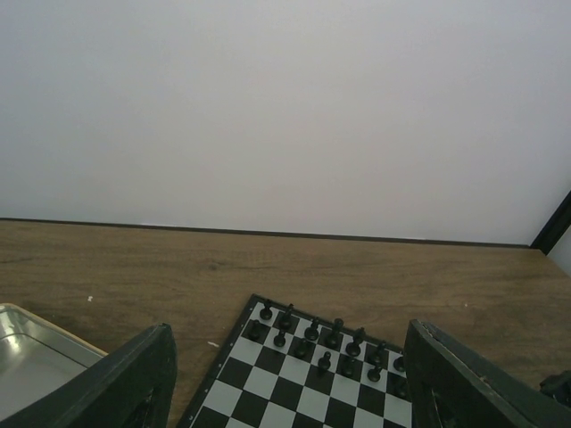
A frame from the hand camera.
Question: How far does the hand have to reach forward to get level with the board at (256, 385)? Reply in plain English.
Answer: The board at (256, 385) is 205 millimetres ahead.

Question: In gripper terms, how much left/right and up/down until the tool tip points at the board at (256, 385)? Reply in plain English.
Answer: The offset is 38 millimetres left and 268 millimetres down.

